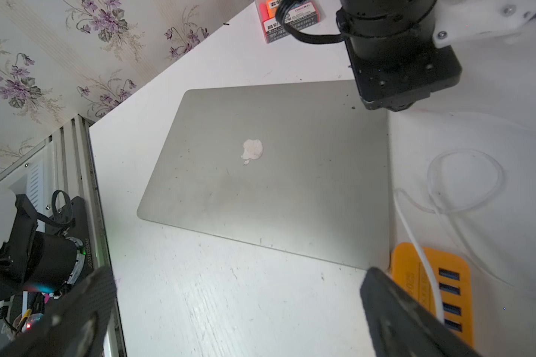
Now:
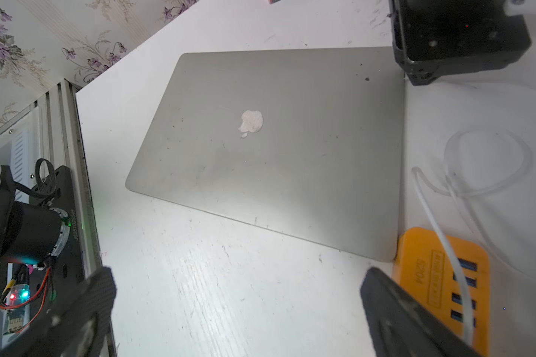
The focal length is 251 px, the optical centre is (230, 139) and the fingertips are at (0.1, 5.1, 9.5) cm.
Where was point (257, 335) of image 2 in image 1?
[266, 353]
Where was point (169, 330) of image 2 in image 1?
[182, 353]
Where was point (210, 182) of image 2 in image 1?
[217, 207]
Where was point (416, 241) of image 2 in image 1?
[405, 255]
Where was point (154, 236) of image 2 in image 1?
[165, 261]
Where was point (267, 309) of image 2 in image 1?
[274, 327]
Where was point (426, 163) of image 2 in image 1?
[412, 183]
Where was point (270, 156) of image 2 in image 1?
[271, 181]
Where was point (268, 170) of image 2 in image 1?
[270, 194]
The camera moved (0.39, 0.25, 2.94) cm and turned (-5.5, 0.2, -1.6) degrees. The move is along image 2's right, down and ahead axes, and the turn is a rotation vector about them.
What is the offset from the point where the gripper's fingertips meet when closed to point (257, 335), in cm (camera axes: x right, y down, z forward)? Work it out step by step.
Match in image 1: (266, 353)
Lens distortion: small
With the camera's turn undone = (266, 353) rotated by (5.5, -0.2, 1.6) degrees = (257, 315)
Disparity in y = 315 − 335 = -20 px
Pixels from centre = 315 − 139 = 176 px
Depth = (focal length × move down − pixels from centre × move ahead) ÷ disparity = (251 × 0.25 − 176 × 2.94) ÷ (-20) = (62.75 − 517.44) ÷ (-20) = -454.69 ÷ (-20) = 22.7 cm
Right of the camera ≈ 2.4 cm
Down from the camera ≈ 16.5 cm
From the fingertips = (right, down, depth) − fingertips = (2.4, 16.5, 22.7) − (0.1, 5.1, 9.5) = (2.3, 11.4, 13.2) cm
Would closing now pinch that exact spot? no
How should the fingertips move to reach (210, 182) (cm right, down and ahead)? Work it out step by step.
Match in image 1: (217, 207)
Lens distortion: small
With the camera's turn undone = (217, 207) rotated by (5.5, -0.2, 1.6) degrees = (215, 181)
Disparity in x = 215 − 210 = 5 px, too small to triangulate
Depth by eye ≈ 30.0 cm
Right of the camera ≈ -2.4 cm
Down from the camera ≈ 4.8 cm
From the fingertips = (right, down, depth) − fingertips = (-2.4, 4.8, 30.0) − (0.1, 5.1, 9.5) = (-2.5, -0.3, 20.5) cm
Would closing now pinch that exact spot? no
